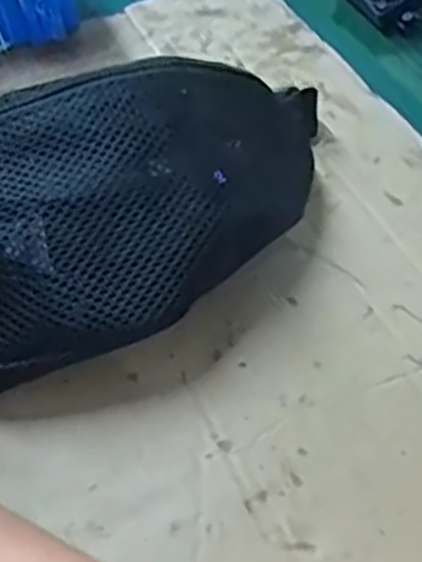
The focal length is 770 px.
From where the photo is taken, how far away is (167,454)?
32.7 cm

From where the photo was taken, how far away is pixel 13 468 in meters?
0.332

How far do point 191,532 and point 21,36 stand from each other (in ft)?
1.212

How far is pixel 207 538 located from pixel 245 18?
36.9cm

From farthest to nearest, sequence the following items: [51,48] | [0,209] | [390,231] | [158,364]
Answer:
[51,48]
[390,231]
[158,364]
[0,209]

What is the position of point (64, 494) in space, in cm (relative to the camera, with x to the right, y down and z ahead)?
(-6.3, 9.2, 32.1)

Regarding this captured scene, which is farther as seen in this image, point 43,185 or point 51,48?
point 51,48

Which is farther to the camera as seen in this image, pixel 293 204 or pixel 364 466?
pixel 293 204

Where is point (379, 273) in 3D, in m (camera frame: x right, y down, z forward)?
(0.082, -0.003, 0.393)

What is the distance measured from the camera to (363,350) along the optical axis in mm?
361

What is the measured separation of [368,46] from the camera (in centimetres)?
55.3

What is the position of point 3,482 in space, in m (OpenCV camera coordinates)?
(-0.092, 0.089, 0.328)

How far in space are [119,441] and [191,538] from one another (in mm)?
55

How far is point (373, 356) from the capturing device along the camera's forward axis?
35.9cm

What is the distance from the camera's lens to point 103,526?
30.8cm

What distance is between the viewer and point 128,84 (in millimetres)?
346

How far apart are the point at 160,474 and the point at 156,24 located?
337 millimetres

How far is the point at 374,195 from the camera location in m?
0.430

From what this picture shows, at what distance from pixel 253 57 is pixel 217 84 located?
17.0 cm

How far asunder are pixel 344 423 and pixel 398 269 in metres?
0.094

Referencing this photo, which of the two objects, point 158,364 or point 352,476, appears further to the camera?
point 158,364

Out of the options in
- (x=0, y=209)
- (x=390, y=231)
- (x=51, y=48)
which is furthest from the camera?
(x=51, y=48)

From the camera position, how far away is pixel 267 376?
13.97 inches
